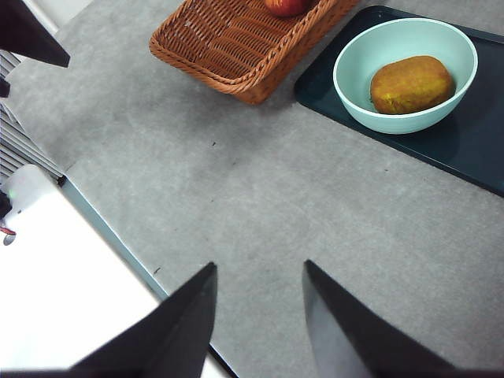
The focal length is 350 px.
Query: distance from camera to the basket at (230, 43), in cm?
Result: Depth: 48.9 centimeters.
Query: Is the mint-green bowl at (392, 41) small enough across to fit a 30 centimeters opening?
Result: Yes.
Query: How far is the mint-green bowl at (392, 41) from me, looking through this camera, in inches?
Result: It's roughly 14.2 inches from the lens.
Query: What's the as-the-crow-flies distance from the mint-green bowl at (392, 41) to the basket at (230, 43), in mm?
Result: Straight line: 222 millimeters.
